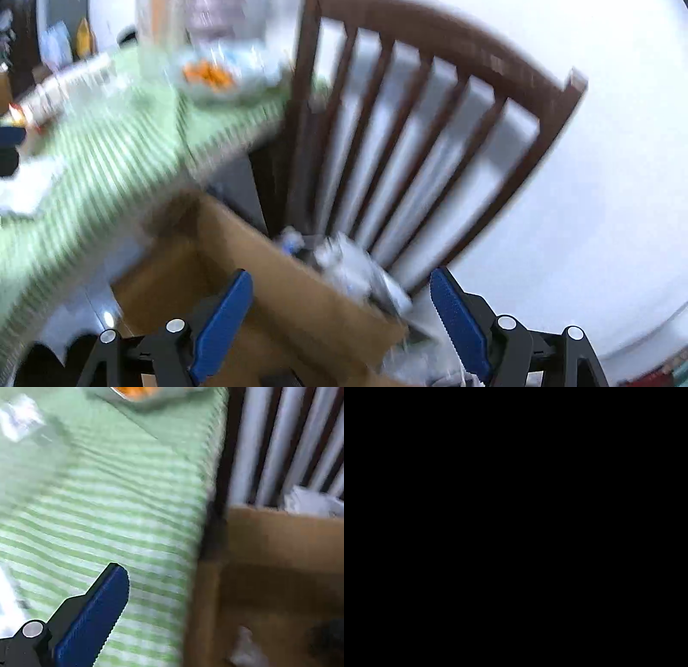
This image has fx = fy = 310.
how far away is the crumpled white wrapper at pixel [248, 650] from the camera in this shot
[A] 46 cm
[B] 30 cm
A
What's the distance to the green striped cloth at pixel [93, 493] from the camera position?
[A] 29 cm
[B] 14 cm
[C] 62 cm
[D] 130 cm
A
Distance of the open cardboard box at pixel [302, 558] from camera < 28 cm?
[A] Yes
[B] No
B
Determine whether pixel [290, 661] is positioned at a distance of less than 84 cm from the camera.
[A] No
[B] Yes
B
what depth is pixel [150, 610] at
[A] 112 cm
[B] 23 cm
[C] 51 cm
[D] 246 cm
B
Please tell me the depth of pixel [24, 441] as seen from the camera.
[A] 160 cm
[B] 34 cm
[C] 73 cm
B
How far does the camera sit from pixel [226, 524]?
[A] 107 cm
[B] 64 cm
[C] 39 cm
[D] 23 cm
C
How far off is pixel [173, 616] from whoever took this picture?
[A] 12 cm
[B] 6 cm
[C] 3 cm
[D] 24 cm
D
